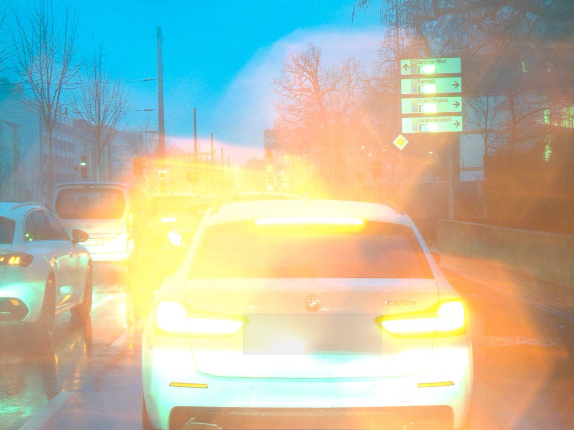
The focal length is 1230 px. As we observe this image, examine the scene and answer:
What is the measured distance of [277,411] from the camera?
609 centimetres

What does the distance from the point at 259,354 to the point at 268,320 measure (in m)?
0.18

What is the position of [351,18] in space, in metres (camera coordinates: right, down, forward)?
(1.88, -5.67, 35.74)

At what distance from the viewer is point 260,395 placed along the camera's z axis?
6.05m

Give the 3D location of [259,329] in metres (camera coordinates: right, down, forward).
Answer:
(-0.13, 0.57, 6.14)

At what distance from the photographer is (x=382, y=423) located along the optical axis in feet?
19.9

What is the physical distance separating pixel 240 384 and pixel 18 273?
640 centimetres

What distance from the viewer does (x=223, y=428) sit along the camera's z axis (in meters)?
6.08

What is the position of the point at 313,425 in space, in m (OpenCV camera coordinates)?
(0.13, 1.03, 6.06)

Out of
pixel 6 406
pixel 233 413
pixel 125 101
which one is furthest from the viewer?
pixel 125 101

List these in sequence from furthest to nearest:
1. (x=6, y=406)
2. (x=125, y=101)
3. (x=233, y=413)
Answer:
1. (x=125, y=101)
2. (x=6, y=406)
3. (x=233, y=413)

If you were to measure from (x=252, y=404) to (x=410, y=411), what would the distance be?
0.79 m

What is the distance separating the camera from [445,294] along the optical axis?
245 inches

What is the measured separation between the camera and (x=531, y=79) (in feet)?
116

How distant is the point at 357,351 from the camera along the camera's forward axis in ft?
20.2

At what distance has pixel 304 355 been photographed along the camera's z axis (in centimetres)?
615

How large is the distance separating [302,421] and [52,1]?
2928 cm

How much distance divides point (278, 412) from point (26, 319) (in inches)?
254

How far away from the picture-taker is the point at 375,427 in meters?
6.11

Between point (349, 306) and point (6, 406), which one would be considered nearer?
point (349, 306)

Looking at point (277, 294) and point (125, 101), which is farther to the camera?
point (125, 101)

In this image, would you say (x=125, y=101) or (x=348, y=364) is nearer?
(x=348, y=364)

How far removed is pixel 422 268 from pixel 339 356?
0.60 meters
